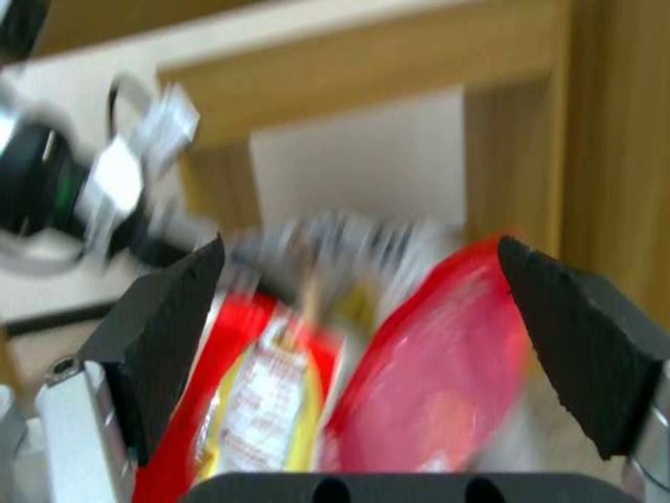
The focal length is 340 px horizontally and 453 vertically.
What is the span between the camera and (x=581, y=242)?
2.044 ft

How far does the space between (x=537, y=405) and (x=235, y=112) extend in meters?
0.580

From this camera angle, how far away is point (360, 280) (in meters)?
0.243

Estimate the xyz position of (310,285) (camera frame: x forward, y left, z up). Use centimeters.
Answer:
(25.0, 1.9, -1.9)

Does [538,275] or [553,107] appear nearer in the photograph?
[538,275]

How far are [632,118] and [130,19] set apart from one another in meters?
0.860

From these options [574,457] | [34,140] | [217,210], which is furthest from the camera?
[217,210]

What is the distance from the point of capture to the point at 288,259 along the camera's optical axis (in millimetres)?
254

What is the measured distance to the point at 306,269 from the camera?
251 mm

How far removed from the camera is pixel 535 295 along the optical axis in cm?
10.6

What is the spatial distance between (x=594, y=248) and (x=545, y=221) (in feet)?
0.374

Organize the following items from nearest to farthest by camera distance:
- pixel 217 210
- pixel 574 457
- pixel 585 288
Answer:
pixel 585 288 → pixel 574 457 → pixel 217 210

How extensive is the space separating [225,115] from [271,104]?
0.222 feet

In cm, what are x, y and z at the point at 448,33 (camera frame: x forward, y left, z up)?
(46.4, -15.4, 22.5)

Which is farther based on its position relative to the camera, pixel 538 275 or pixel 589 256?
pixel 589 256

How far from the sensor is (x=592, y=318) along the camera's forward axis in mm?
85

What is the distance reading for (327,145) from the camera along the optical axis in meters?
0.982

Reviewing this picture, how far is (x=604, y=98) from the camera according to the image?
0.522m

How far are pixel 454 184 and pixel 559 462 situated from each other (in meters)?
0.675

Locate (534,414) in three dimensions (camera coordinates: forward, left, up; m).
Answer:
(0.532, -0.313, -0.193)

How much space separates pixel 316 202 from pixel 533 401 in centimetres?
67.6

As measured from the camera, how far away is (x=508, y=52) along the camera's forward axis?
47.0 centimetres

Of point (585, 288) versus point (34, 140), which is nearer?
point (585, 288)
